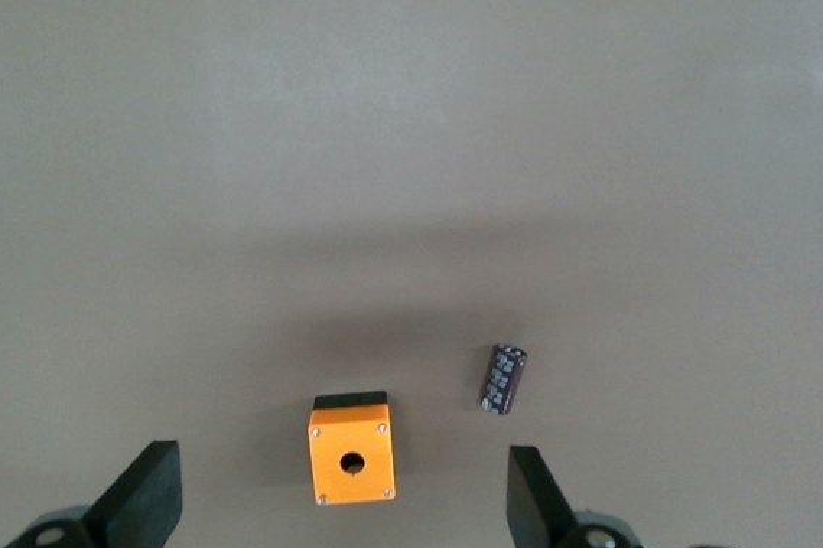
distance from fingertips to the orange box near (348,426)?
34.1 cm.
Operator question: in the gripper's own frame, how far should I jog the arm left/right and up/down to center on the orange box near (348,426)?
Left 1.9 cm, down 12.8 cm.
